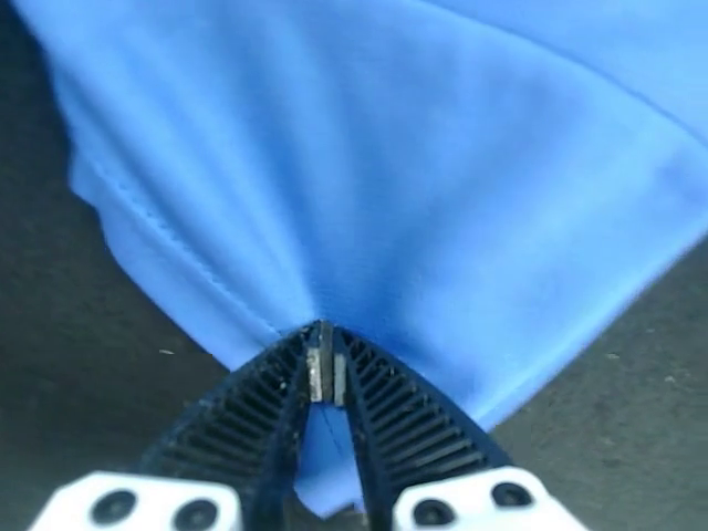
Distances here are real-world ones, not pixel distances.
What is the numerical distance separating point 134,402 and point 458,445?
100mm

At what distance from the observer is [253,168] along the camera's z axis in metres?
0.128

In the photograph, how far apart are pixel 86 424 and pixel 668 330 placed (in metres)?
0.168

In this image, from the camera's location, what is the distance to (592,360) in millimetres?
140

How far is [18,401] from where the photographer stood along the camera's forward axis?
14.4 cm

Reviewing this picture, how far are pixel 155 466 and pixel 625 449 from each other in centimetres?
13.3

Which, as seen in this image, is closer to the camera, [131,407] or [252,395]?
[252,395]

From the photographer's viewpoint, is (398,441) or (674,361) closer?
(398,441)

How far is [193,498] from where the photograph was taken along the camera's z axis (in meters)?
0.073

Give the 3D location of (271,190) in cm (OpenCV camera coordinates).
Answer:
(-2.5, -1.9, 12.9)

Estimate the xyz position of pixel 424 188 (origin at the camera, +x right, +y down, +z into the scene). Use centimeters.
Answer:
(1.5, -2.0, 13.2)

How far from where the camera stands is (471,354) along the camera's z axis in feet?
0.451

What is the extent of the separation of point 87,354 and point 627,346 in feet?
0.492

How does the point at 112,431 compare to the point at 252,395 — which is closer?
the point at 252,395

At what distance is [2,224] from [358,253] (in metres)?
0.090

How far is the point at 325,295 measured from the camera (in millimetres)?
136

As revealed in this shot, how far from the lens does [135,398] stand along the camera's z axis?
0.144 m

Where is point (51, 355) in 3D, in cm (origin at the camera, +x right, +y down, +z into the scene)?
(-8.8, 2.5, 13.9)

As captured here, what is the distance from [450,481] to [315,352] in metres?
0.053

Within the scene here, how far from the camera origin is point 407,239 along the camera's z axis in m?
0.135

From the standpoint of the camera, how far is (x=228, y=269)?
129mm
